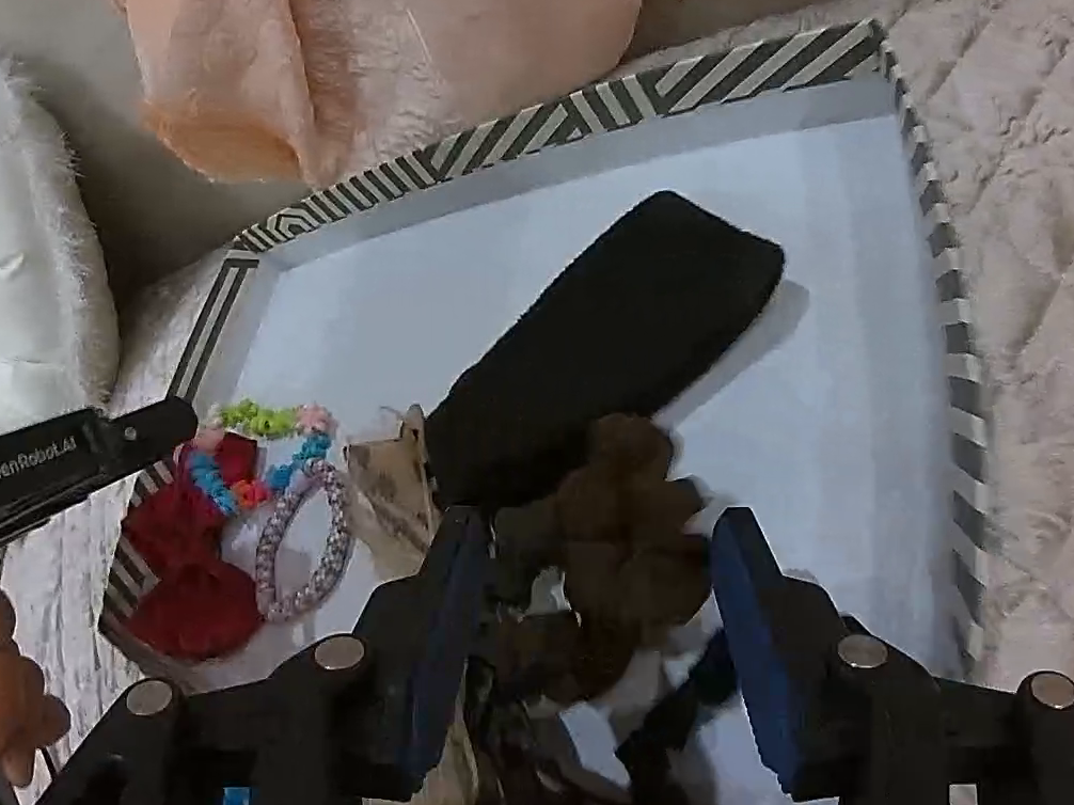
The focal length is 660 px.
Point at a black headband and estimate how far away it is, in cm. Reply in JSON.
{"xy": [615, 340], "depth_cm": 16.8}
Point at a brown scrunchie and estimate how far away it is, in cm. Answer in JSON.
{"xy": [620, 510], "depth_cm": 13.6}
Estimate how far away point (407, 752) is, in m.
0.066
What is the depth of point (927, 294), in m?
0.155
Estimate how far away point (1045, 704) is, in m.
0.060
